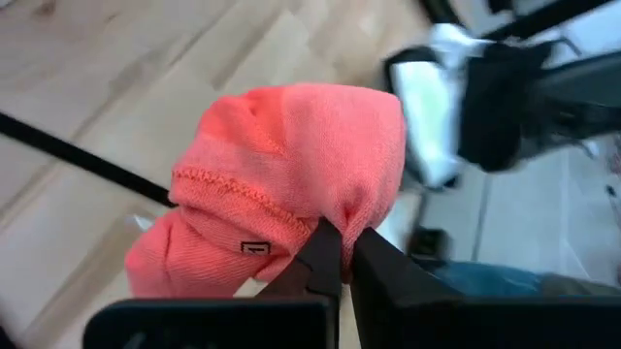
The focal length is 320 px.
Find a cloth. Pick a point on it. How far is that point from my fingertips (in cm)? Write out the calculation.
Where the fingertips would meet: pixel (342, 232), depth ≈ 11.0 cm
Cloth: pixel (292, 160), depth ≈ 10.6 cm
Ahead = object depth - fingertip depth = 10.6 - 11.0 = -0.4 cm
Right of the fingertips ≈ -1.7 cm
Down from the fingertips ≈ -2.5 cm
Total distance = sqrt(ahead^2 + right^2 + down^2) = sqrt((-0.4)^2 + (-1.7)^2 + (-2.5)^2) = 3.0 cm
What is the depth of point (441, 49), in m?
0.381
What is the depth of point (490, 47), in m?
0.346
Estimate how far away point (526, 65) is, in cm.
30.7
